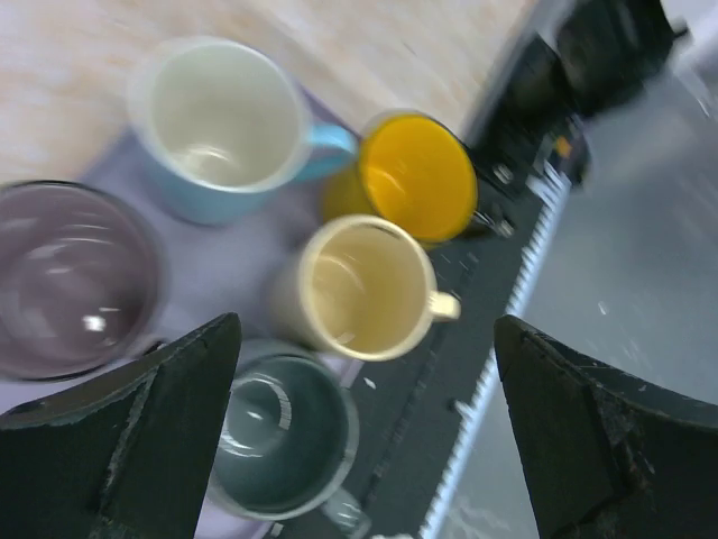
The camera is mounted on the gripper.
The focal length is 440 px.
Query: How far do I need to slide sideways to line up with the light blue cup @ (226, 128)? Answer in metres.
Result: left 0.090 meters
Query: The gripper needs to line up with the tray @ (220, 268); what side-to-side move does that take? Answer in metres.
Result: left 0.102 meters
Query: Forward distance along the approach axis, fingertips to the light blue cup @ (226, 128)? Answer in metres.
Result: about 0.163 meters
